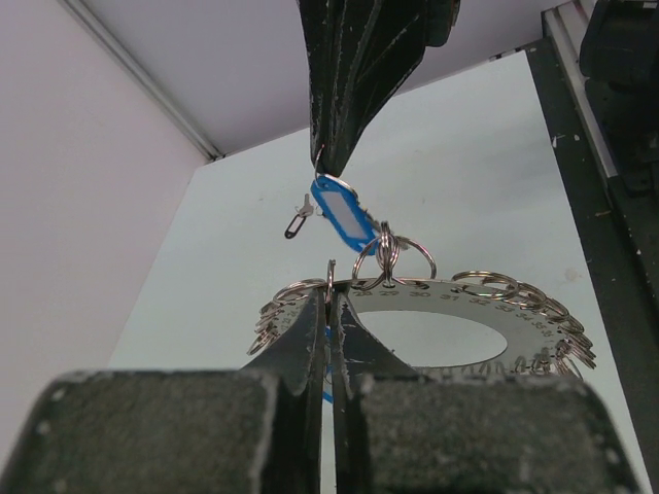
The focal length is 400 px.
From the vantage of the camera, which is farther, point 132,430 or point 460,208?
point 460,208

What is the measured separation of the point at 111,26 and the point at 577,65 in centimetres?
79.5

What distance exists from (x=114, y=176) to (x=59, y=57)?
21.2 cm

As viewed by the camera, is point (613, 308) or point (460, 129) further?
point (460, 129)

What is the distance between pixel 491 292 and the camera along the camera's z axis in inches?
5.75

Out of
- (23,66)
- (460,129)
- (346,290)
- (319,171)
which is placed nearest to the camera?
(346,290)

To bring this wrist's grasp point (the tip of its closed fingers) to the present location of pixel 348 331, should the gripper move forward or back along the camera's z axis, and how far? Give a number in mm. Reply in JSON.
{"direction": "back", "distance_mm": 48}

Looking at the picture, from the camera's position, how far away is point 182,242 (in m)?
0.759

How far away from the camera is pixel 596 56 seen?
375 mm

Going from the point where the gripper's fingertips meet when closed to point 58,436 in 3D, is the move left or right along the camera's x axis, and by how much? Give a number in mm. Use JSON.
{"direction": "left", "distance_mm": 20}

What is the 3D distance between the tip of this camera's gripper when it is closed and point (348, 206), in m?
0.047

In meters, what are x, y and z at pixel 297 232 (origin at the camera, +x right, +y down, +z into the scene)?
(-0.055, -0.028, 0.618)

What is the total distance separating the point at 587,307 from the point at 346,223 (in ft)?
0.975

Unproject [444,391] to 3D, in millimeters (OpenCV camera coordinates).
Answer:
(9, 12, 34)

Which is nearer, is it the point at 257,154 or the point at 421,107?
the point at 421,107

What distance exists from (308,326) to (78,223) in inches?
27.21

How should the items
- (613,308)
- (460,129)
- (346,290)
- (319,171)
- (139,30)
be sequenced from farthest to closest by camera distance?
1. (139,30)
2. (460,129)
3. (613,308)
4. (319,171)
5. (346,290)

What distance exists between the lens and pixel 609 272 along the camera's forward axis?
1.237 feet

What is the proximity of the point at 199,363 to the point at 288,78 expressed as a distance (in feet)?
1.819

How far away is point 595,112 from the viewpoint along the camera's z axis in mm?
472

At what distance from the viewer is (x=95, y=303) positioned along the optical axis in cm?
65.6

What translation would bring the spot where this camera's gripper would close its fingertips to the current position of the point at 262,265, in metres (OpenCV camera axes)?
(-0.106, 0.005, 0.466)

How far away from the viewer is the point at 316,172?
179 millimetres

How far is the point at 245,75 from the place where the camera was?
2.603ft

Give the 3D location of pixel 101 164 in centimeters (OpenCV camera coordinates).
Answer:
(-41.3, -15.3, 71.1)

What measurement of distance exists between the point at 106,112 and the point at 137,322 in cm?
39.2

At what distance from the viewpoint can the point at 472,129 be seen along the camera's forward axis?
57.0cm
